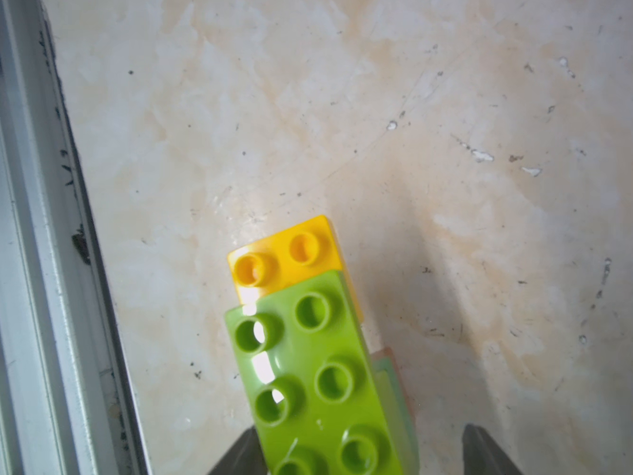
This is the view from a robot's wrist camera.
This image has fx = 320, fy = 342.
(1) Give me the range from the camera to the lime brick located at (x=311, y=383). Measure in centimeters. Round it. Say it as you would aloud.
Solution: seven centimetres
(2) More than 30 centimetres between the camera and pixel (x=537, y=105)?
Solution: no
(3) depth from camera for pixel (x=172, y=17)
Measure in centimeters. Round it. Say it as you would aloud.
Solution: nineteen centimetres
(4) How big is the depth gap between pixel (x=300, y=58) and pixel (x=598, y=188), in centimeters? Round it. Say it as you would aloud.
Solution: four centimetres
